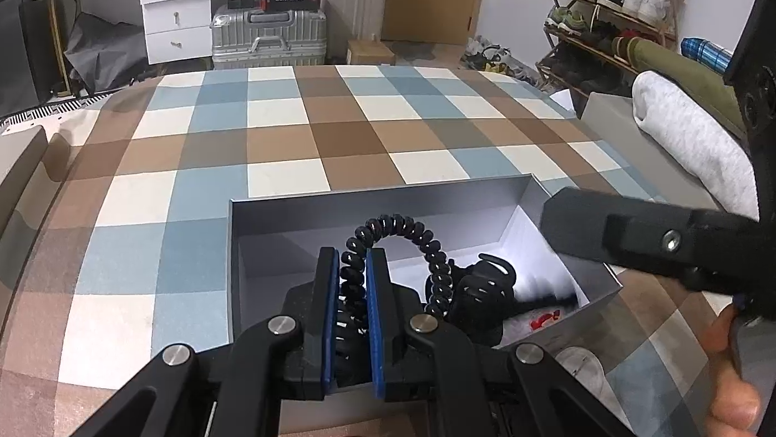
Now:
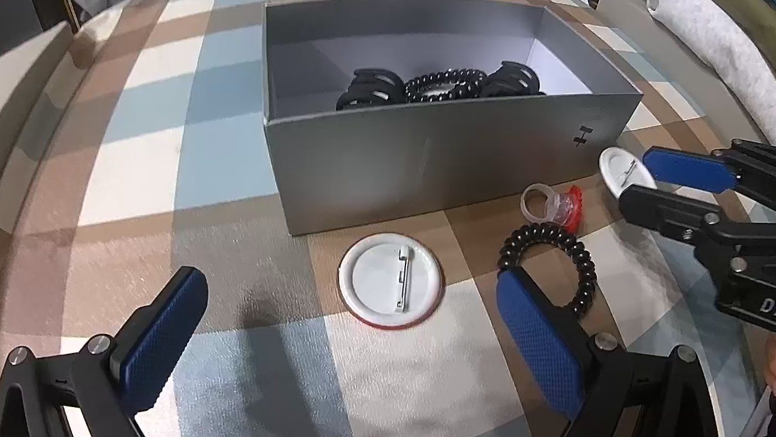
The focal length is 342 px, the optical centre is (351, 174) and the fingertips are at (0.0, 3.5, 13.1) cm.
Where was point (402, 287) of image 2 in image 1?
out of view
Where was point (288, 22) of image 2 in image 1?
[255, 215]
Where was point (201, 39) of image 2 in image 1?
[174, 175]
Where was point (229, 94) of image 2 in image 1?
[198, 260]
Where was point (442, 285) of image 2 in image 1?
out of view
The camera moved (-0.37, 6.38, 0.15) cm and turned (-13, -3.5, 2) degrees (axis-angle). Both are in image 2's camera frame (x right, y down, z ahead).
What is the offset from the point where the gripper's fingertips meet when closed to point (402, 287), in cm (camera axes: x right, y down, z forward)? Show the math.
Same point in image 1: out of view, so can't triangulate
Estimated depth ~ 12.8 cm
Right of the camera ~ 2.0 cm
Down from the camera ~ 4.4 cm
Offset = (right, down, depth) - fingertips = (2.0, 4.4, 12.8) - (0.0, 3.5, 13.1) = (2.0, 0.9, -0.3) cm
If I closed now, would that point be between the fingertips? maybe
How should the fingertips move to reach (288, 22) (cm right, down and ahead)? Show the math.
Same point in image 1: (255, 215)
Lens distortion: too large to triangulate
Estimated depth ~ 16.4 cm
Right of the camera ~ -3.3 cm
Down from the camera ~ -7.9 cm
Offset = (right, down, depth) - fingertips = (-3.3, -7.9, 16.4) - (0.0, 3.5, 13.1) = (-3.3, -11.4, 3.3) cm
If I closed now, would that point be between the fingertips? no
